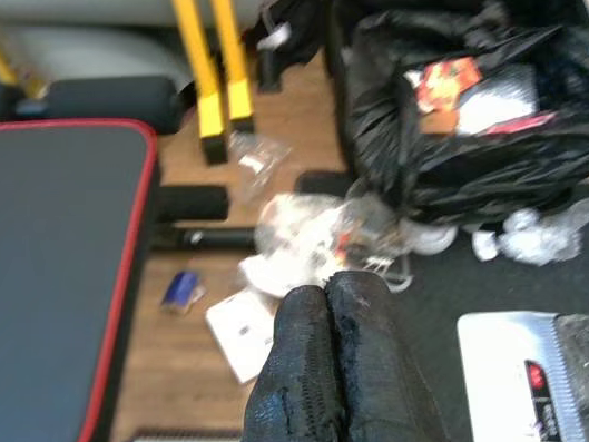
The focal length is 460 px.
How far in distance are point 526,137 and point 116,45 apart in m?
0.844

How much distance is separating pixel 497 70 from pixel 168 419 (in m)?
0.873

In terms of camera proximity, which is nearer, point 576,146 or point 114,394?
point 114,394

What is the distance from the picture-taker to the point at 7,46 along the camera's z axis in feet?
3.119

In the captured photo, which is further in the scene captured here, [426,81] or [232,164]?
[232,164]

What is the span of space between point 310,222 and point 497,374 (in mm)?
415

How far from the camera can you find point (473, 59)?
33.64 inches

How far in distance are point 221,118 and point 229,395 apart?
23.92 inches

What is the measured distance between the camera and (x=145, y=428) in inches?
28.05

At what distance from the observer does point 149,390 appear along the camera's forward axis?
0.745 metres

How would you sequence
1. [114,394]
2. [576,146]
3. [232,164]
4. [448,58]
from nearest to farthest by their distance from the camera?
[114,394], [576,146], [448,58], [232,164]

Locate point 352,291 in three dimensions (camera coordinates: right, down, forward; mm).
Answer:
(11, 13, 86)

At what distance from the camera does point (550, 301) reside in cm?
78.1

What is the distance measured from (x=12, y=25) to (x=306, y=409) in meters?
1.088

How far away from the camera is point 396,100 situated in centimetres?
77.6

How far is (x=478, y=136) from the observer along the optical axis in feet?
2.468

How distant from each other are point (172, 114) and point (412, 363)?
40.4cm

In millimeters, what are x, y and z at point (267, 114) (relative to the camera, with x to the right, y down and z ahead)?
(-63, -268, 1124)

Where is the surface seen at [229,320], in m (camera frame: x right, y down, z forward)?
(-0.110, 0.173, 0.786)

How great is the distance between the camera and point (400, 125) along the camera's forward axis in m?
0.734

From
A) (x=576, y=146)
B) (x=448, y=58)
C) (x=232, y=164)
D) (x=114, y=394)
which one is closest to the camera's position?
(x=114, y=394)

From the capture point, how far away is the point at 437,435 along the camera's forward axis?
0.198 feet
